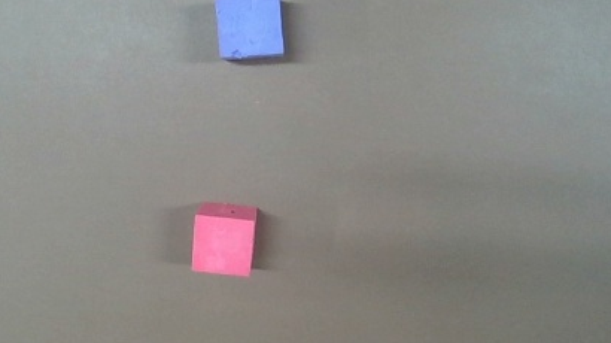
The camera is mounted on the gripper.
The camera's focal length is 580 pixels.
Question: To head to the purple-blue cube at (248, 17), should the red-pink cube at (224, 227) move down or up in the image?
Answer: up

Question: Is the red-pink cube at (224, 227) too wide for fingers limited to a 8.6 centimetres opening?
Answer: no

